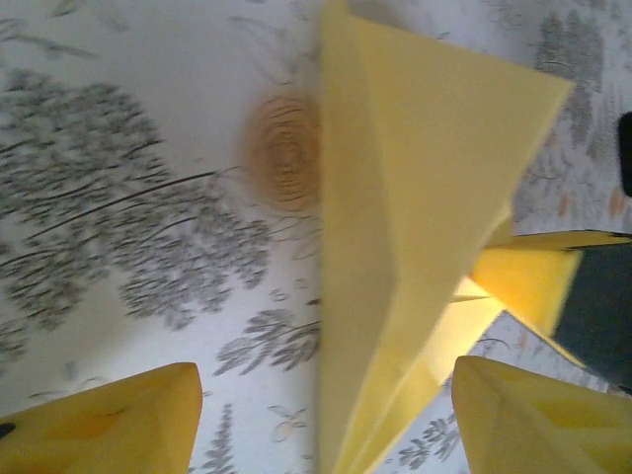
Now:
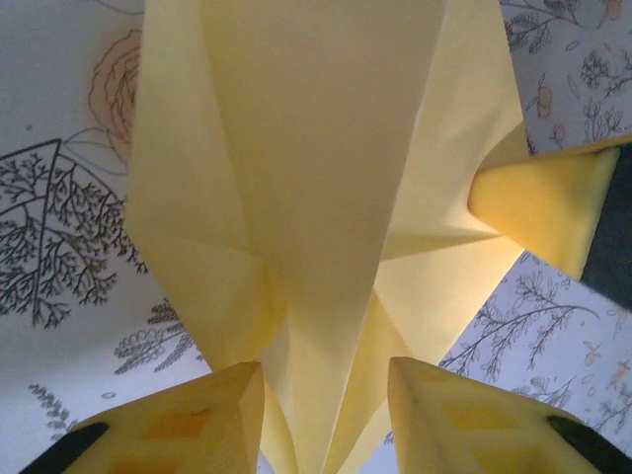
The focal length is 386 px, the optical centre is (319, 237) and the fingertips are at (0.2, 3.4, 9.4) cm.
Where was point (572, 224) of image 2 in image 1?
[549, 295]
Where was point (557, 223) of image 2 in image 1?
[538, 293]
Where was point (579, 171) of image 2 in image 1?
[556, 260]
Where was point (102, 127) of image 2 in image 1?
[244, 167]
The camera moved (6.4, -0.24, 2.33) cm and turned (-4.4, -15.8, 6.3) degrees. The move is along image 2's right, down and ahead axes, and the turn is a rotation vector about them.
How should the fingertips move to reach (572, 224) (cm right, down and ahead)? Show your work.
In image 1: (549, 295)
Lens distortion: small
With the camera's turn undone = (549, 295) rotated by (4.4, 15.8, -6.3) degrees = (729, 237)
Shift in x = 729 - 572 = 157 px
Pixels from centre = 729 - 319 = 410 px
Depth = (focal length · move right - pixels from centre · move ahead) / shift = (386 · 6.4 - 410 · 2.33) / 157 = (2470.4 - 955.3) / 157 = 1515.1 / 157 = 9.7 cm
Right of the camera = (x - centre x) · depth / focal length = (572 - 319) · 9.7 / 386 = 6.4 cm
Down from the camera = (y - centre y) · depth / focal length = (224 - 237) · 9.7 / 386 = -0.3 cm
Offset = (right, down, depth) - fingertips = (6.4, -0.3, 9.7) - (0.2, 3.4, 9.4) = (6.2, -3.7, 0.3) cm
Is that point where the fingertips would close? no
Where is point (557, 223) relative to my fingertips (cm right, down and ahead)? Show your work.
In image 1: (538, 293)
Lens distortion: small
With the camera's turn undone = (538, 293) rotated by (4.4, 15.8, -6.3) degrees = (712, 236)
Shift in x = 712 - 557 = 155 px
Pixels from centre = 712 - 319 = 393 px
Depth = (focal length · move right - pixels from centre · move ahead) / shift = (386 · 6.4 - 393 · 2.33) / 155 = (2470.4 - 915.69) / 155 = 1554.71 / 155 = 10.0 cm
Right of the camera = (x - centre x) · depth / focal length = (557 - 319) · 10.0 / 386 = 6.2 cm
Down from the camera = (y - centre y) · depth / focal length = (223 - 237) · 10.0 / 386 = -0.4 cm
Offset = (right, down, depth) - fingertips = (6.2, -0.4, 10.0) - (0.2, 3.4, 9.4) = (6.0, -3.8, 0.6) cm
Is that point where the fingertips would close? no
